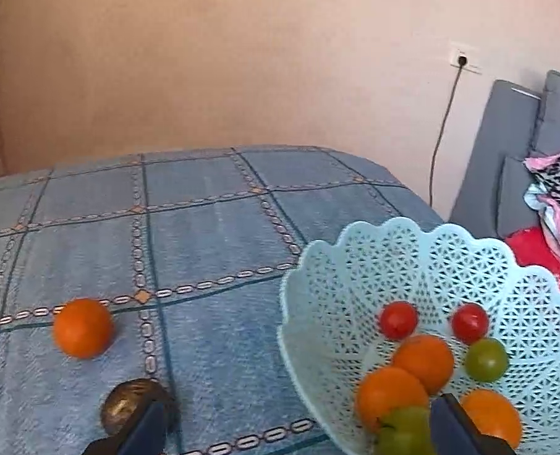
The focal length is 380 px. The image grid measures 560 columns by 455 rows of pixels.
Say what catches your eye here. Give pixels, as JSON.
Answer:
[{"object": "dark round fruit", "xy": [129, 410]}]

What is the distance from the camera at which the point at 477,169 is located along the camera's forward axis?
4.648 feet

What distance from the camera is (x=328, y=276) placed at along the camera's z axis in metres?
0.24

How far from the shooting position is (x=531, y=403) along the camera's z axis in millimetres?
188

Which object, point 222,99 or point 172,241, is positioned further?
point 222,99

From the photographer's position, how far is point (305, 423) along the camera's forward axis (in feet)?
0.62

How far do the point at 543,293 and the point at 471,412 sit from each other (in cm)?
12.7

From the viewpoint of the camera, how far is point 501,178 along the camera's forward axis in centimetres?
129.7

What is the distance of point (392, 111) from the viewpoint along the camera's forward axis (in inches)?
49.73

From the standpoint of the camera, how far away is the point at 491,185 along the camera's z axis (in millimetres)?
1357

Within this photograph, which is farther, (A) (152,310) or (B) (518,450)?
(A) (152,310)

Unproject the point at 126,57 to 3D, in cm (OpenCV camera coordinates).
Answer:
(-42.5, -49.1, 93.1)

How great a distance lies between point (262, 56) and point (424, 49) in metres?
0.56

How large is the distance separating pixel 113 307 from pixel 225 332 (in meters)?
0.09

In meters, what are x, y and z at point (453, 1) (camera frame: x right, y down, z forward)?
(0.584, -0.834, 1.074)

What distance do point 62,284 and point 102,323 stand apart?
80 mm

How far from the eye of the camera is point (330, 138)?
1.26m

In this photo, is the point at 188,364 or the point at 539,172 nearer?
the point at 188,364
